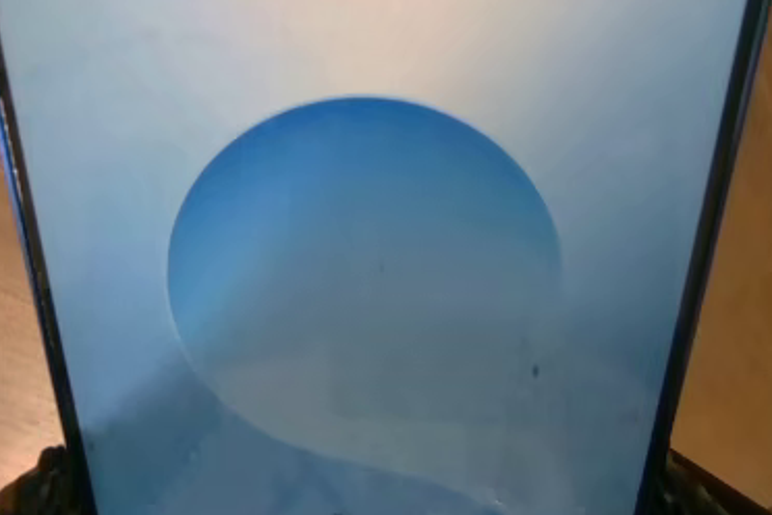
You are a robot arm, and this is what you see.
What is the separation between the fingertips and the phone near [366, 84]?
2.2 in.
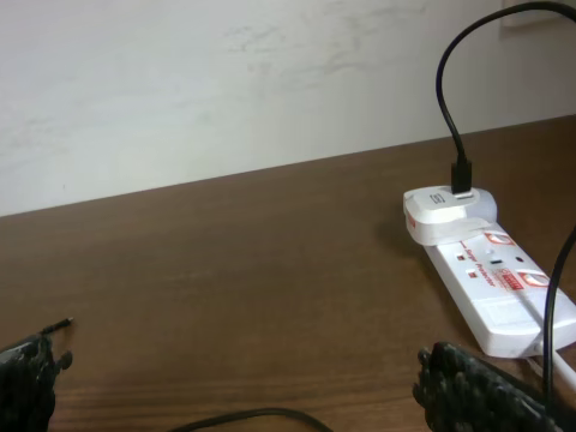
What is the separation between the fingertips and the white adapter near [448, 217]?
11.6 in.
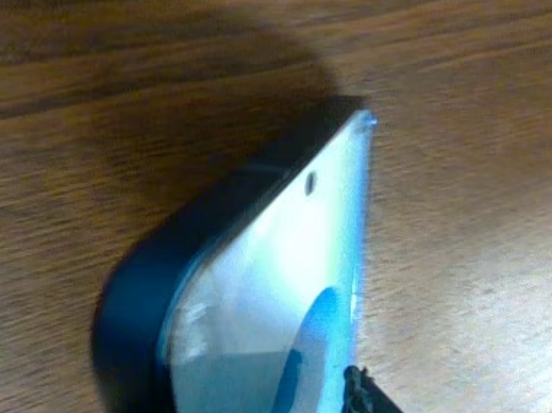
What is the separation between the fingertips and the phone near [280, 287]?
1.1 in.
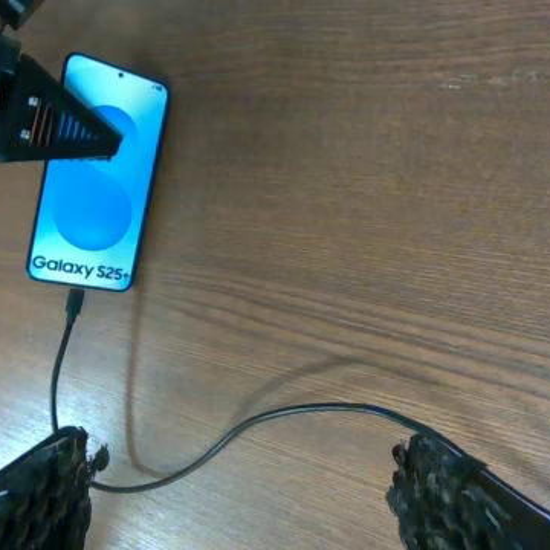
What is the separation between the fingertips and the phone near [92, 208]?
11.9 in.
